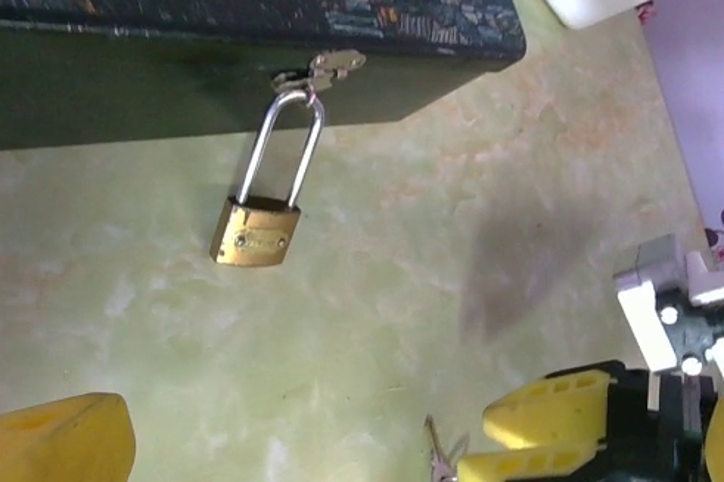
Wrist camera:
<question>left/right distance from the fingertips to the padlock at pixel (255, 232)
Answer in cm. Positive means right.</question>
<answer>-6.3</answer>
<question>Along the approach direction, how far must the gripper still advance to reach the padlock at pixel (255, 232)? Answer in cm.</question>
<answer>11.9</answer>
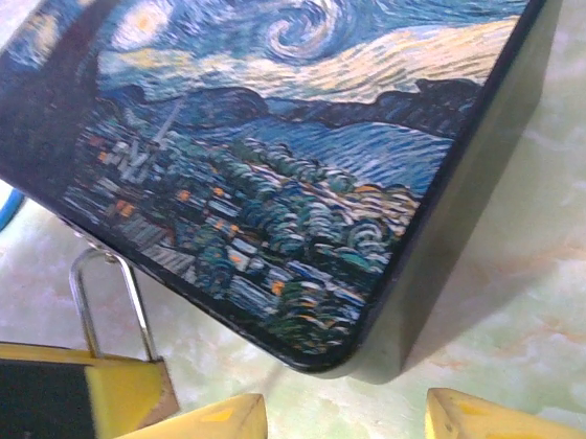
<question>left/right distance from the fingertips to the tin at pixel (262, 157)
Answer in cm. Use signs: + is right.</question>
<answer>-2.6</answer>
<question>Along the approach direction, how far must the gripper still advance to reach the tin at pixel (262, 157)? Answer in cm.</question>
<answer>6.4</answer>
